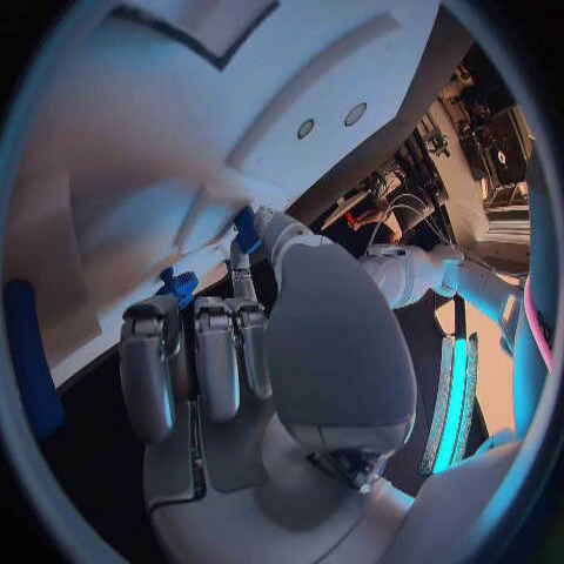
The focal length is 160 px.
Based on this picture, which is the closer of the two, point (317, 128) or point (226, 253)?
point (317, 128)

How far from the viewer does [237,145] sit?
70 mm

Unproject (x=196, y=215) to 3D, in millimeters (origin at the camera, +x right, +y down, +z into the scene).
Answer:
(-50, -33, 87)

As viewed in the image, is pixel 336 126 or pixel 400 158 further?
pixel 400 158

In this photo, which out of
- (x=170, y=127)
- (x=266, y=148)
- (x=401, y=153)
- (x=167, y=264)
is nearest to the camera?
(x=170, y=127)

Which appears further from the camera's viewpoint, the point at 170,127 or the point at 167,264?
the point at 167,264

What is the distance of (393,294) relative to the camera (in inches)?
9.33

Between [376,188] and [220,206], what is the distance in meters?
1.467

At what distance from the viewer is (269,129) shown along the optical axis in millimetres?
66

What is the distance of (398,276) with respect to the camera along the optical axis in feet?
0.768

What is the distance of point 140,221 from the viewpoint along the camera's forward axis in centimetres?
6.1

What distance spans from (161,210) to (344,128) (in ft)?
0.466

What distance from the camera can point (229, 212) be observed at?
0.114 m

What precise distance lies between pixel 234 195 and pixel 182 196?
0.122 feet

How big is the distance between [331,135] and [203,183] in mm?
102

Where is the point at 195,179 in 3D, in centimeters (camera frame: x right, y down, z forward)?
(-4.3, -4.3, 7.0)

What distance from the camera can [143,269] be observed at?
95mm

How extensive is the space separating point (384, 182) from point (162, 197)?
1393mm

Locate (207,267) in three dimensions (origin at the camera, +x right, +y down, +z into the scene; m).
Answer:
(-0.098, -0.016, 0.207)

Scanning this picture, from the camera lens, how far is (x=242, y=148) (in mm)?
71

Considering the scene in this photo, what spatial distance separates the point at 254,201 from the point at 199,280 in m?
0.150

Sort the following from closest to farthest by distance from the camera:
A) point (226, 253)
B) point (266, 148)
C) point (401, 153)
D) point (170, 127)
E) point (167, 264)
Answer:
point (170, 127) → point (266, 148) → point (167, 264) → point (226, 253) → point (401, 153)

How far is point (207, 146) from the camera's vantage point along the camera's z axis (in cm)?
5.8
